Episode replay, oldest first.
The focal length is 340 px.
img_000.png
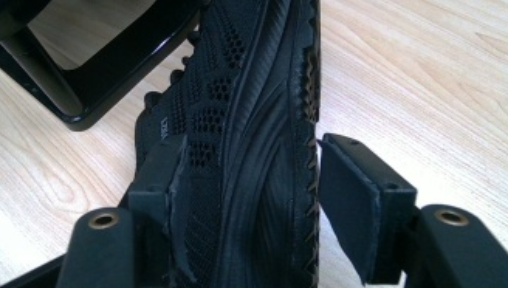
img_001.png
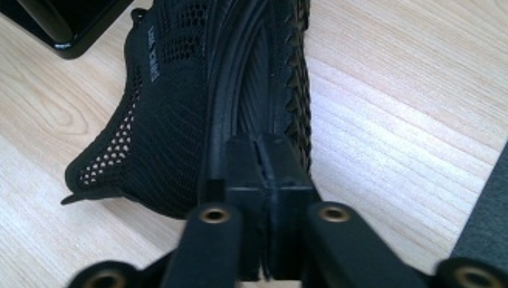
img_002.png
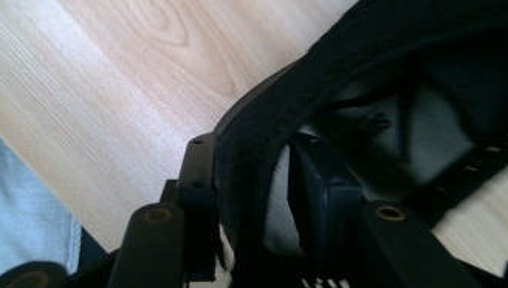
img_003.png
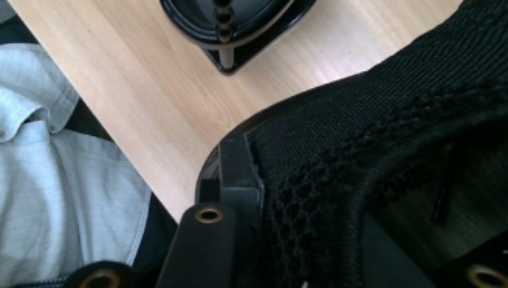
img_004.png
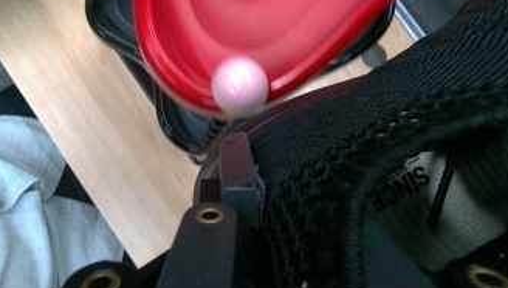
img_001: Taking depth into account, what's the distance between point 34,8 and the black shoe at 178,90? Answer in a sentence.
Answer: A string stretched from point 34,8 to the black shoe at 178,90 would measure 4.9 inches.
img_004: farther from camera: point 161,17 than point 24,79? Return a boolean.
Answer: false
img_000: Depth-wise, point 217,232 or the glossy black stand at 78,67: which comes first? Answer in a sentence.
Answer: The nearer to the camera, of point 217,232 and the glossy black stand at 78,67, is point 217,232.
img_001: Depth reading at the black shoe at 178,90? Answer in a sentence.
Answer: The black shoe at 178,90 is at a depth of 5.7 inches.
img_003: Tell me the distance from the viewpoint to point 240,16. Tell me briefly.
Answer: Point 240,16 is at a depth of 11.1 inches.
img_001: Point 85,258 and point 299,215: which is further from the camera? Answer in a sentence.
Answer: Measured from the camera, the farther of point 85,258 and point 299,215 is point 85,258.
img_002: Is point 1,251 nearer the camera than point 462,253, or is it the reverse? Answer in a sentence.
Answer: Comparing point 1,251 with point 462,253, the nearer to the camera is point 462,253.
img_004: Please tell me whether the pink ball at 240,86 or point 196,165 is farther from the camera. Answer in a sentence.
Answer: For the pink ball at 240,86 versus point 196,165, the deeper object is point 196,165.
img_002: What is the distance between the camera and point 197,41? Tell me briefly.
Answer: Along the camera's viewing axis, point 197,41 is 7.0 inches out.
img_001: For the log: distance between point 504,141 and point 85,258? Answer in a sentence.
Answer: Point 85,258 lies at a distance from point 504,141 of about 10.1 inches.
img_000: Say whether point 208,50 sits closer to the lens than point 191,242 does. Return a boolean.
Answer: false
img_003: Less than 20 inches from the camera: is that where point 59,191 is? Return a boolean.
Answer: true
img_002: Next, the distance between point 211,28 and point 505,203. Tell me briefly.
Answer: The distance from point 211,28 to point 505,203 is 7.0 inches.
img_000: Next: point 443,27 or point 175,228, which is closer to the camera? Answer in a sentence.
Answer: In the depth comparison of point 443,27 and point 175,228, the closer one is point 175,228.
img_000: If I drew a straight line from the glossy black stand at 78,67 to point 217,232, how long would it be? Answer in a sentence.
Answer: The straight-line distance between the glossy black stand at 78,67 and point 217,232 is 7.3 inches.
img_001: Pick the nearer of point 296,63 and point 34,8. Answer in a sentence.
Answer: In the depth comparison of point 296,63 and point 34,8, the closer one is point 296,63.
